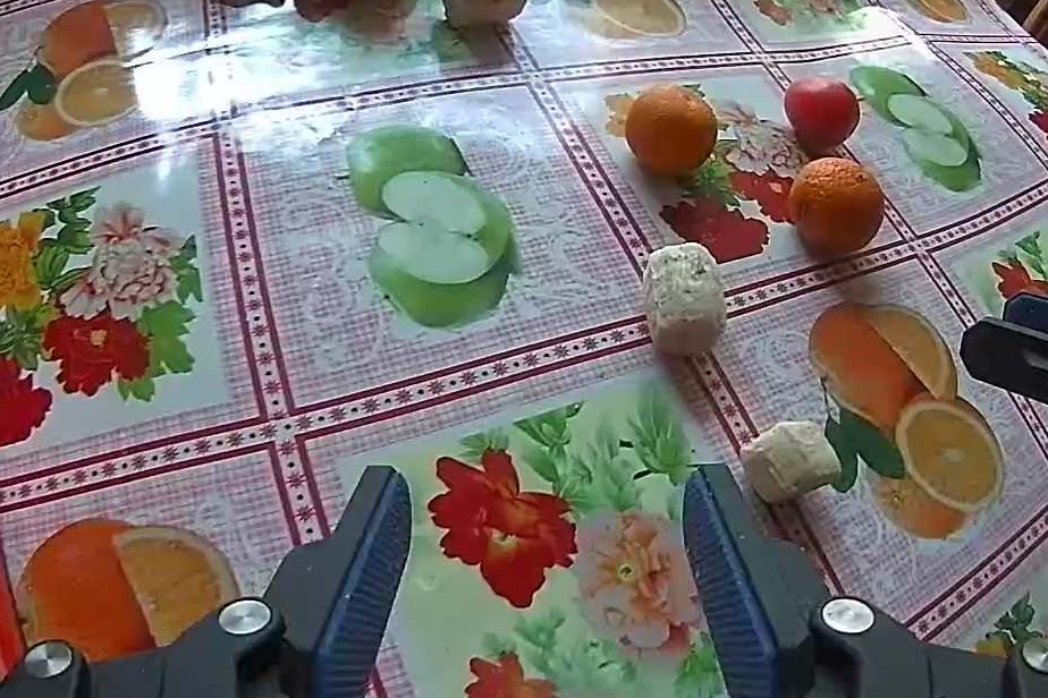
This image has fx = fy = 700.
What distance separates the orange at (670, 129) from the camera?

Roughly 9.4 in.

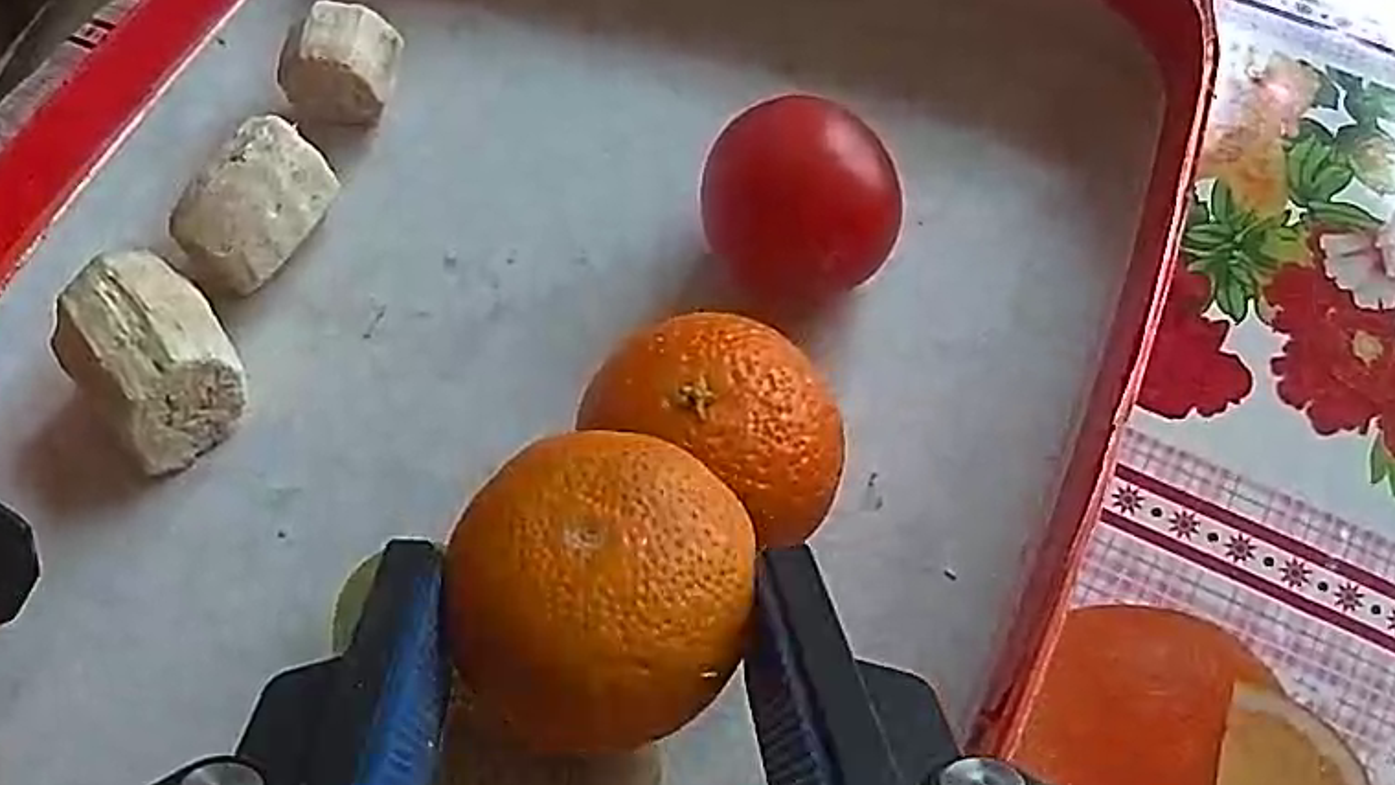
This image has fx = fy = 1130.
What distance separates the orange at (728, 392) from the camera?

Roughly 5.5 in.

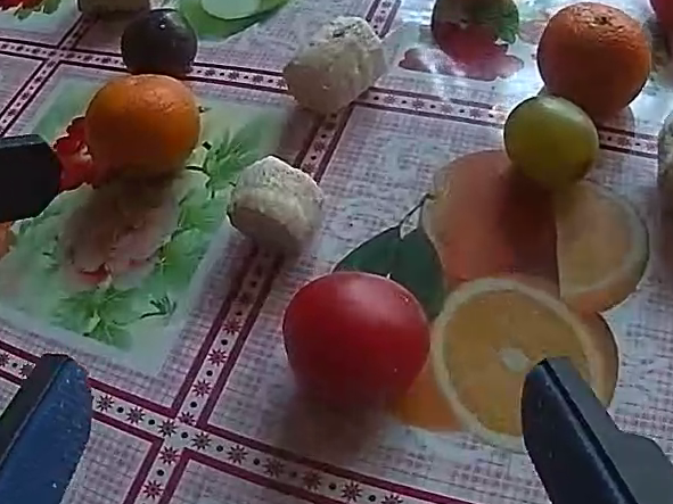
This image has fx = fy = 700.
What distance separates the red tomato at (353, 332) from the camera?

Roughly 5.8 in.

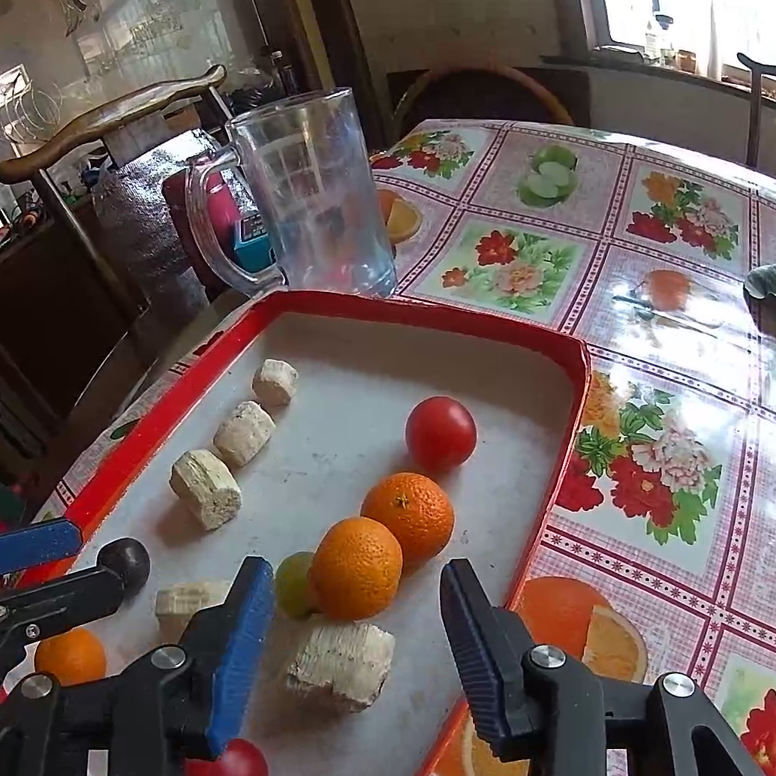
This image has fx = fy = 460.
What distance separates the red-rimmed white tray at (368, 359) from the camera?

Roughly 10.4 in.

